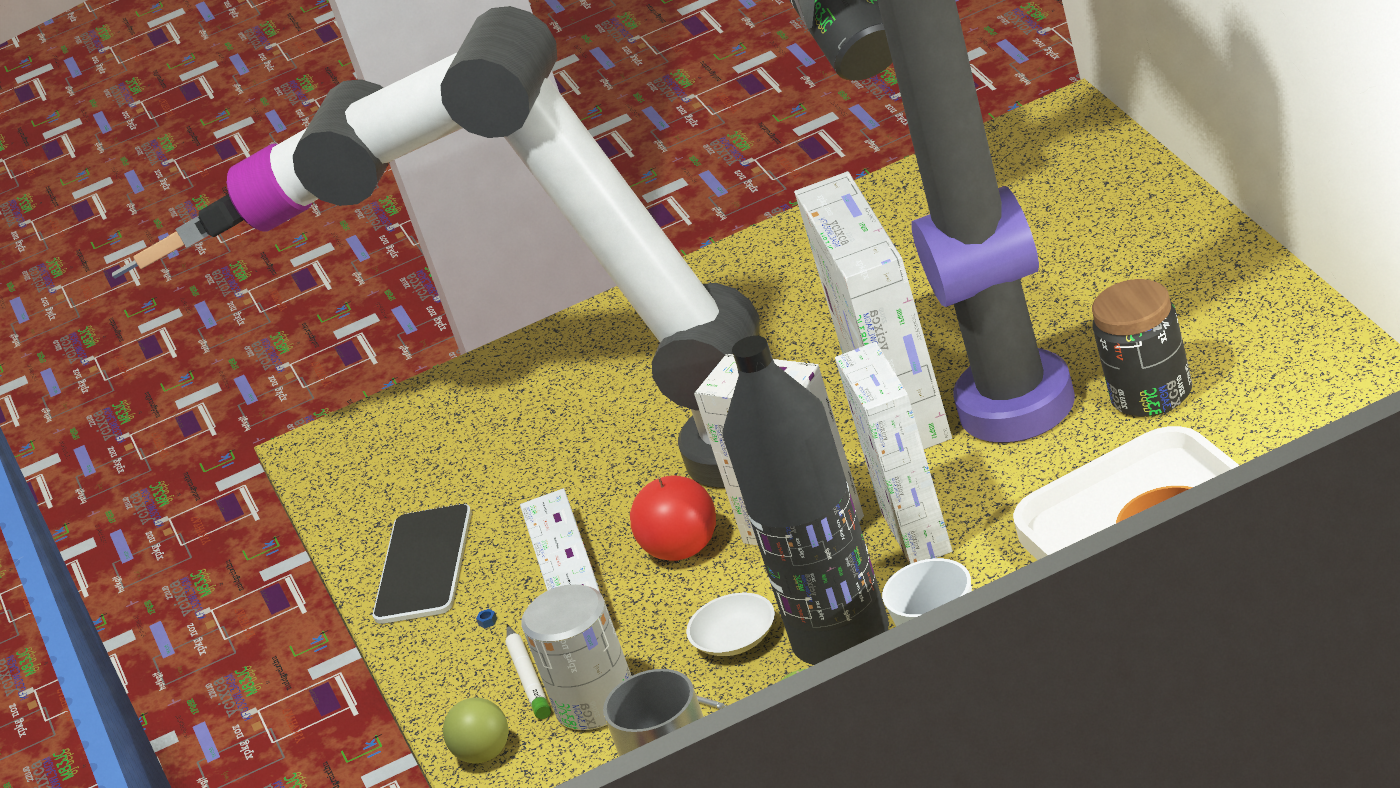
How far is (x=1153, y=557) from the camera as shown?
2.244 m

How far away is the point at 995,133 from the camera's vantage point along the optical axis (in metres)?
3.550

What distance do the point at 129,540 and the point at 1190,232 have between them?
1.792 meters

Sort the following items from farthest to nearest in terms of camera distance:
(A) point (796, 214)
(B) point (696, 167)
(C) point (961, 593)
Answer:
(B) point (696, 167)
(A) point (796, 214)
(C) point (961, 593)

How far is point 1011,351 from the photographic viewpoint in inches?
120.75

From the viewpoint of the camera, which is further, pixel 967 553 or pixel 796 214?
pixel 796 214

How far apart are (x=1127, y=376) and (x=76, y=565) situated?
6.339ft

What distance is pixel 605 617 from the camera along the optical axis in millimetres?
2885

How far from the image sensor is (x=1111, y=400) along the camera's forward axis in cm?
309.3

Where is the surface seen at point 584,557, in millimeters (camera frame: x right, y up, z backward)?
(-105, -149, -3072)

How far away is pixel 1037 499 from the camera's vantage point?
2.991m

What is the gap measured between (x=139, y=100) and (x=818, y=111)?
4.176ft

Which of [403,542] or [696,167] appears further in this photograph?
[696,167]

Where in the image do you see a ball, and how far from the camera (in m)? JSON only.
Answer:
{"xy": [475, 730], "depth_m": 2.892}

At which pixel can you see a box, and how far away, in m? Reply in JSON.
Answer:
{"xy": [893, 453], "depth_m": 2.923}

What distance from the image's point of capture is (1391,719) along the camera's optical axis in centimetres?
239.2

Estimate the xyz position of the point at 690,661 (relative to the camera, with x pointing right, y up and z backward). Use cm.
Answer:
(-0.8, -23.5, -296.5)

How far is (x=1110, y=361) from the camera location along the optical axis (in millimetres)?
3050

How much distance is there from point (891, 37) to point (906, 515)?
1.375 ft
